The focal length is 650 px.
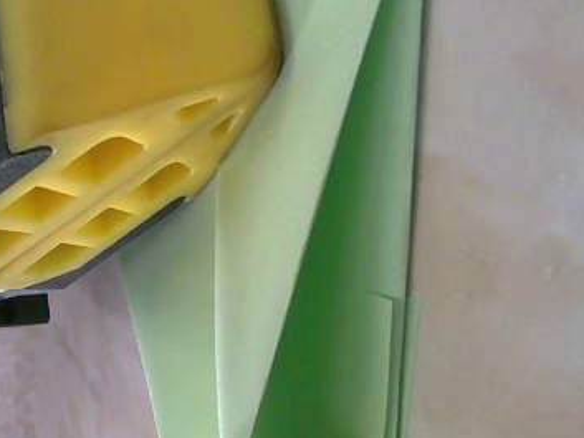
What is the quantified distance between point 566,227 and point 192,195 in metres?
0.073

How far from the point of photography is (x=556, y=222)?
0.065m

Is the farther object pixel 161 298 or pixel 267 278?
pixel 161 298

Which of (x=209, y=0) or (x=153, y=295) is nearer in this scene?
(x=209, y=0)

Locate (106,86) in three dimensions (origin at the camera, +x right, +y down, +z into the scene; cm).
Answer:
(-2.3, -1.7, 8.1)

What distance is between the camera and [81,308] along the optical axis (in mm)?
189

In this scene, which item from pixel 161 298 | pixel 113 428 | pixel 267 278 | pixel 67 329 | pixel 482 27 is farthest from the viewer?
pixel 67 329

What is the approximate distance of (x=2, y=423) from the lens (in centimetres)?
30.1

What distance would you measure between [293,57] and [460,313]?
44mm

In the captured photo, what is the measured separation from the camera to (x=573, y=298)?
6.4 centimetres

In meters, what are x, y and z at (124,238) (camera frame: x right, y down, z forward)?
(-0.032, 0.004, 0.120)

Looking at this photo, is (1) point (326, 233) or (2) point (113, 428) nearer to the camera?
(1) point (326, 233)

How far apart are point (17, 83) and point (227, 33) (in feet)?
0.098

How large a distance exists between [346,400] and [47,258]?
5.9cm

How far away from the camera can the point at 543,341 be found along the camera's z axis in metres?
0.066

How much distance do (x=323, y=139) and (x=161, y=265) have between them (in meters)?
0.060

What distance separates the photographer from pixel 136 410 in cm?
15.4

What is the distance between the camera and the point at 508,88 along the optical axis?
0.070 metres

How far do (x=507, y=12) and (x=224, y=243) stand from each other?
2.18 inches

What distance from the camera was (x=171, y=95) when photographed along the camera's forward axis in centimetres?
8.6

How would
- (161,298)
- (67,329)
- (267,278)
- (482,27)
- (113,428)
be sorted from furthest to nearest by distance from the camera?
(67,329) > (113,428) > (161,298) > (267,278) > (482,27)

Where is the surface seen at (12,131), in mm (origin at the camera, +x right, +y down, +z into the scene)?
(-34, -11, 76)

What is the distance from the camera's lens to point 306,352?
0.095 m
